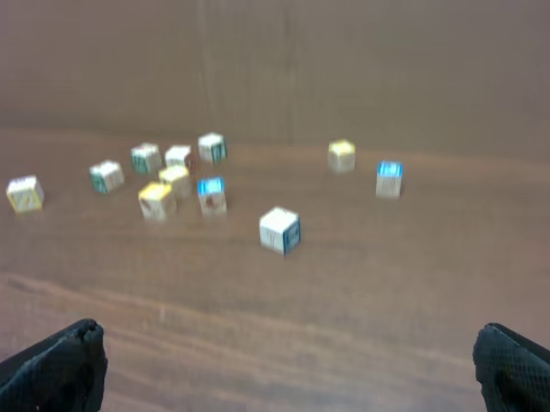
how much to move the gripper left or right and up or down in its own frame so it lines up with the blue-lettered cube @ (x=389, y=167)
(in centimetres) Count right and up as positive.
11.2, -8.2
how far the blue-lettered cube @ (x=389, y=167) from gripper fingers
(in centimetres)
40.0
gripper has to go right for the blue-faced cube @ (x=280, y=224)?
no
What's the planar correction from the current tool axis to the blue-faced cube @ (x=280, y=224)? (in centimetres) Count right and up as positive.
-2.0, -10.4
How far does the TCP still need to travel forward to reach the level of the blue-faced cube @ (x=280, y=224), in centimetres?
26.1
